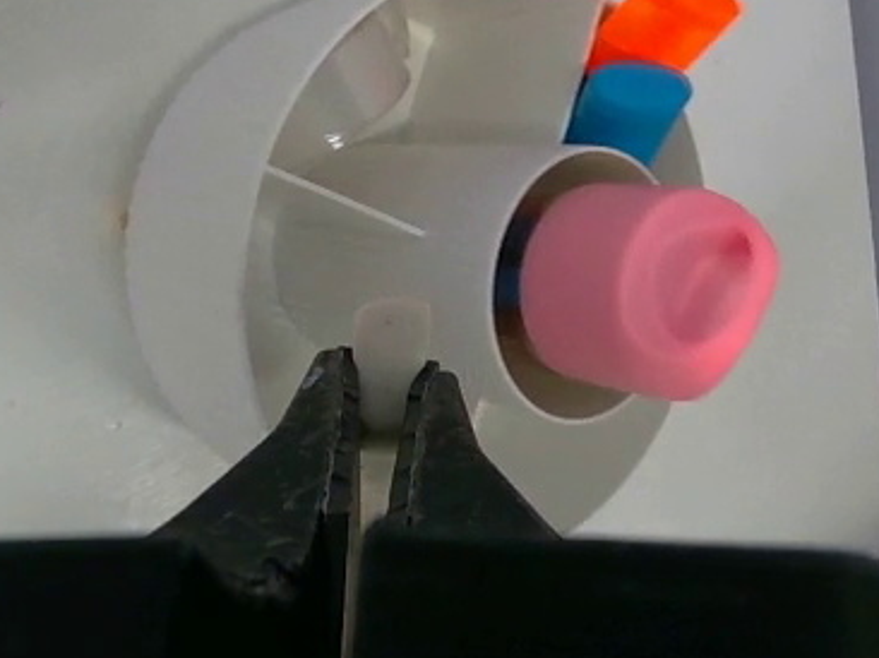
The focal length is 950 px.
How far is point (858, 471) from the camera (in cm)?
52.9
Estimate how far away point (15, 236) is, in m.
0.246
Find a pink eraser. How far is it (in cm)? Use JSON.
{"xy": [647, 282], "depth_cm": 17.1}
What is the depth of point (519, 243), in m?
0.195
